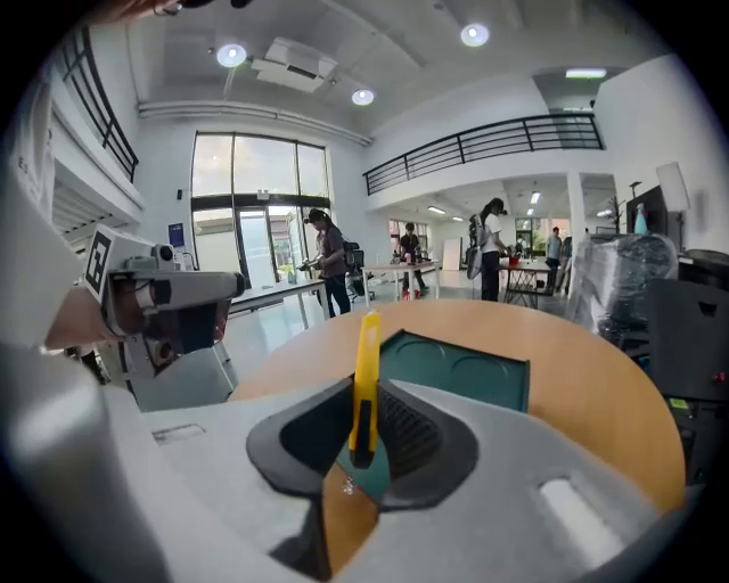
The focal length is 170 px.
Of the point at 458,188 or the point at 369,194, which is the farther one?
the point at 369,194

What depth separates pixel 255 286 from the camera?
3548mm

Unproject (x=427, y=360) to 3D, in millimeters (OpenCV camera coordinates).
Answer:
(102, 113, 267)

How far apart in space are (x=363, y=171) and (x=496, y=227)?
456.8 centimetres

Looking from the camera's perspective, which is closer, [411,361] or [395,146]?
[411,361]

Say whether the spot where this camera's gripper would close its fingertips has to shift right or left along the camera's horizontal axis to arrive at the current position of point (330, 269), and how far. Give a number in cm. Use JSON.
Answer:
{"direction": "left", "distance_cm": 44.4}

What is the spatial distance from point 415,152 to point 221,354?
18.033ft

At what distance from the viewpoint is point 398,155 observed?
3.899 metres

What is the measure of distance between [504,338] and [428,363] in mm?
311

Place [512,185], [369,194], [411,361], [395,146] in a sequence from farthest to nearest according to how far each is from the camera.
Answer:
[369,194] → [395,146] → [512,185] → [411,361]

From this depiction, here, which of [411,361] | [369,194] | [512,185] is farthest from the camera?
[369,194]

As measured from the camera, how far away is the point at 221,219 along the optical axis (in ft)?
9.470

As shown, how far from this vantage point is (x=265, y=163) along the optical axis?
3178 mm

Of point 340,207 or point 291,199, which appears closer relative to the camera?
point 291,199

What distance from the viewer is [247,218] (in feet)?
10.576

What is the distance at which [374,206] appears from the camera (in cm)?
482.5

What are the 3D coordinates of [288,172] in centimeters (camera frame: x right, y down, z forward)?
(-196.2, -303.2, 360.2)

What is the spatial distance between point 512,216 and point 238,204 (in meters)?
8.626

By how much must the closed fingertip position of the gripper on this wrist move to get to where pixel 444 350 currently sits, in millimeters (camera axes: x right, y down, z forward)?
(144, 48, 172)

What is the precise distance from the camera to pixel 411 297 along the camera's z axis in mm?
2308

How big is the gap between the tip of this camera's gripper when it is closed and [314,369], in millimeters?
330

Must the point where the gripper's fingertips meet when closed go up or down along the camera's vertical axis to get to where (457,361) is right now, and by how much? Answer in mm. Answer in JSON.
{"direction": "down", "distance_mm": 58}

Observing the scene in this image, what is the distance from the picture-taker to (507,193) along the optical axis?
3.305 meters

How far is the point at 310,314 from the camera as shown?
3.029 meters

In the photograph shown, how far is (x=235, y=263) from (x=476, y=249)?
4.522 metres

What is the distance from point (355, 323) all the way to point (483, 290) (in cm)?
224.4

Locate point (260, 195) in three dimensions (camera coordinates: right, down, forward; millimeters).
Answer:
(-2425, -2223, 3250)
